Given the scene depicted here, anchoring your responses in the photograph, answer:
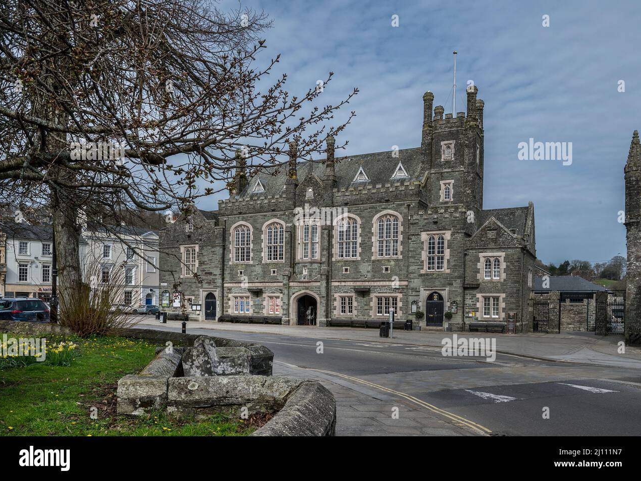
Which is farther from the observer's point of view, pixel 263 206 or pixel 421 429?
pixel 263 206

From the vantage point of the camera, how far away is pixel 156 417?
5.85 meters

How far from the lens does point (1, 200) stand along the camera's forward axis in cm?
1972

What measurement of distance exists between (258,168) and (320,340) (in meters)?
22.1

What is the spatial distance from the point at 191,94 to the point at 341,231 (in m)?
35.5

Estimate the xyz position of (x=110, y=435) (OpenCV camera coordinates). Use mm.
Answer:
(-2023, 1876, 5117)

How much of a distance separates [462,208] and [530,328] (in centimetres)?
1070

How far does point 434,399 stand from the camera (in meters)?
10.7

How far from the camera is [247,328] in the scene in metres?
38.0

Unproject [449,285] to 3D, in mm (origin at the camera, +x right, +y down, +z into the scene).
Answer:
(9523, 3289, 39124)

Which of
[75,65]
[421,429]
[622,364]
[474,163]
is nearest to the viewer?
[75,65]

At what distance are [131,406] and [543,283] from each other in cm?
5982

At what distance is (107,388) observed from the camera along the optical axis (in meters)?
7.22

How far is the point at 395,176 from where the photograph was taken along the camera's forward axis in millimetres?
44687

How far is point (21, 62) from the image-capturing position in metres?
6.09

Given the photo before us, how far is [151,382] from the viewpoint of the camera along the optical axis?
6.05 m

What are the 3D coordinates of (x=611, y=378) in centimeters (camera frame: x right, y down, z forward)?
(807, 383, 1474)

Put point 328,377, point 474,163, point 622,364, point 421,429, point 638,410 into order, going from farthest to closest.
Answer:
1. point 474,163
2. point 622,364
3. point 328,377
4. point 638,410
5. point 421,429

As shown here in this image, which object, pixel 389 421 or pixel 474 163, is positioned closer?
pixel 389 421

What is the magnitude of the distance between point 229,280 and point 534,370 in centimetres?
3596

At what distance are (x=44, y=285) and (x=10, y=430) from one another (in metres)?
60.7

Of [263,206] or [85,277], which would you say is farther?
[263,206]

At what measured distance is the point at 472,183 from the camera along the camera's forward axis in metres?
42.3
